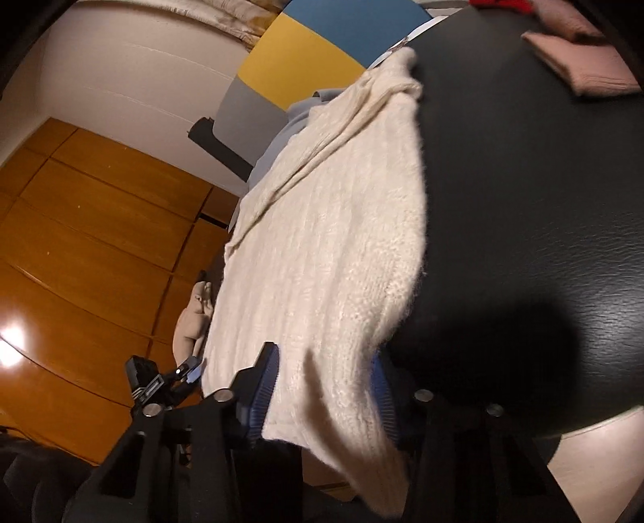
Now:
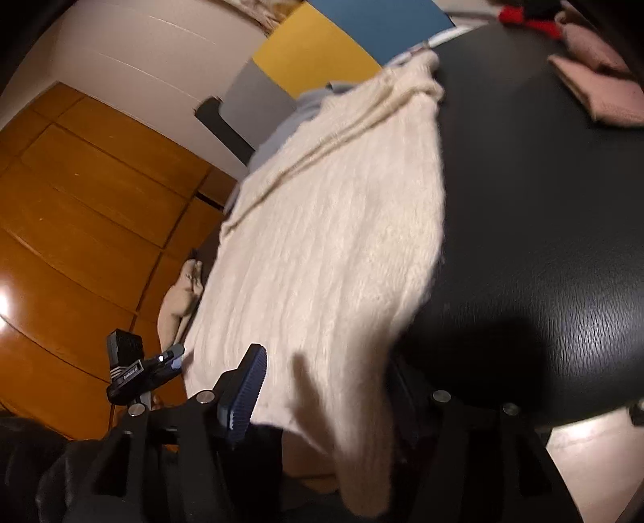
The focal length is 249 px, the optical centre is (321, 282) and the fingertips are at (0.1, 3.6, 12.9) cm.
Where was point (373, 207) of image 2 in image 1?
[356, 221]
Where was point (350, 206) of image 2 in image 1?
[338, 221]
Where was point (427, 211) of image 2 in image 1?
[408, 219]
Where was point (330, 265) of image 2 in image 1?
[321, 283]
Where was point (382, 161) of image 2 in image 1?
[365, 170]
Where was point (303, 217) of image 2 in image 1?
[296, 235]
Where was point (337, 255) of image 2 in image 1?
[328, 272]
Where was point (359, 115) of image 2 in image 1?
[341, 124]
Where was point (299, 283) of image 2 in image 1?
[294, 302]
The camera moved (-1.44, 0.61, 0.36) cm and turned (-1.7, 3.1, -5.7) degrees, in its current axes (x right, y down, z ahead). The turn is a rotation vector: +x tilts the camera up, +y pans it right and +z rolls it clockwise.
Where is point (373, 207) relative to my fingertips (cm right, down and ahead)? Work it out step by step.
Match in image 1: (356, 221)
Lens distortion: small
Corrected for the turn = (356, 221) rotated by (1.7, -3.1, 5.7) degrees = (349, 217)
Shift in x = 349 − 373 = -24 px
Pixels from centre = 349 − 321 = 28 px
Depth = (focal length × move right − pixels from centre × move ahead) / shift = (249 × (-1.44) − 28 × 0.36) / (-24) = (-358.56 − 10.08) / (-24) = -368.64 / (-24) = 15.4 cm
Right of the camera ≈ 3.4 cm
Down from the camera ≈ -4.9 cm
From the fingertips = (right, down, depth) − fingertips = (3.4, -4.9, 15.4) − (0.1, 3.6, 12.9) = (3.3, -8.5, 2.5) cm
Between the fingers? no
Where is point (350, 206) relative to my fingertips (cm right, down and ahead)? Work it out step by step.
Match in image 1: (338, 221)
Lens distortion: small
Corrected for the turn = (338, 221) rotated by (1.7, -3.1, 5.7) degrees = (331, 215)
Shift in x = 331 − 350 = -19 px
Pixels from centre = 331 − 321 = 10 px
Depth = (focal length × move right − pixels from centre × move ahead) / shift = (249 × (-1.44) − 10 × 0.36) / (-19) = (-358.56 − 3.6) / (-19) = -362.16 / (-19) = 19.1 cm
Right of the camera ≈ 2.3 cm
Down from the camera ≈ -6.1 cm
From the fingertips = (right, down, depth) − fingertips = (2.3, -6.1, 19.1) − (0.1, 3.6, 12.9) = (2.2, -9.7, 6.2) cm
Between the fingers? no
